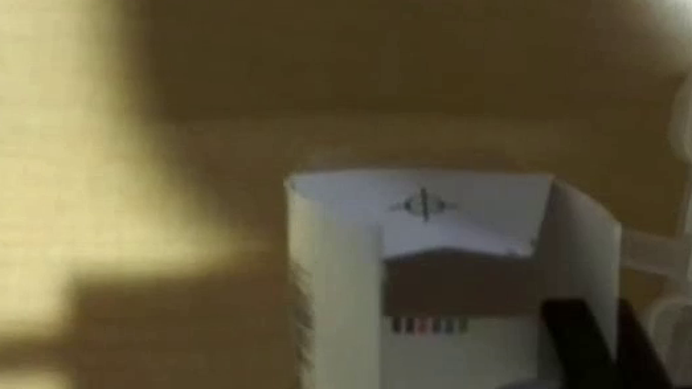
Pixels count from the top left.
whats closer to the camera point (x=355, y=118) or point (x=581, y=348)
Point (x=581, y=348) is the nearer one.
